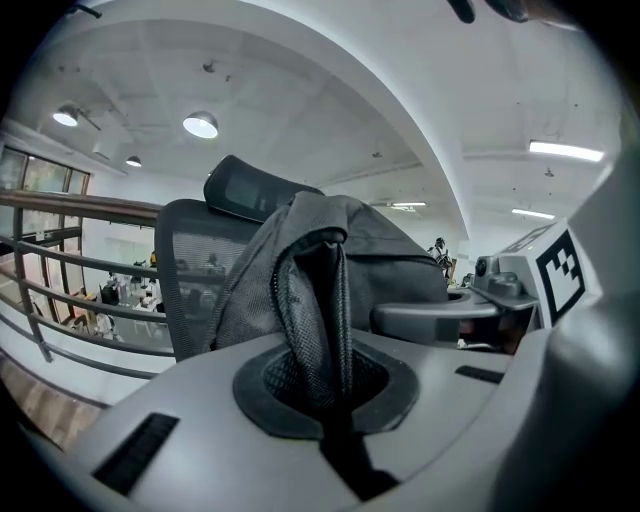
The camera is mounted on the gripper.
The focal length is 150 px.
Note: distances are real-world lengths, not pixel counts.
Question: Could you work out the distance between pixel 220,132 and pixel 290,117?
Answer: 184 centimeters

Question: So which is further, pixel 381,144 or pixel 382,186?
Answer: Pixel 382,186

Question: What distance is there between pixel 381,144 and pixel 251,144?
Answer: 334 centimeters

